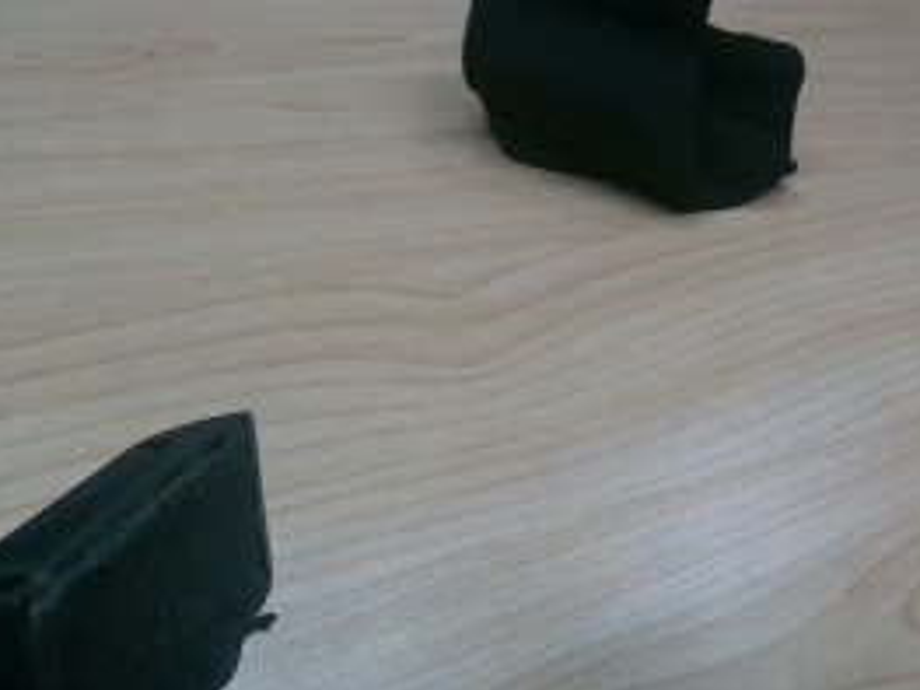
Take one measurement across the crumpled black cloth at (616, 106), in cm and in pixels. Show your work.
Physical size ≈ 10.1 cm
Endpoints: (484, 106), (795, 106)
Size in the image = 795 − 484 = 311 px
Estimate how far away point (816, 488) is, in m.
0.168
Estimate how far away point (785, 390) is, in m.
0.189
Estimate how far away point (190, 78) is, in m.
0.259
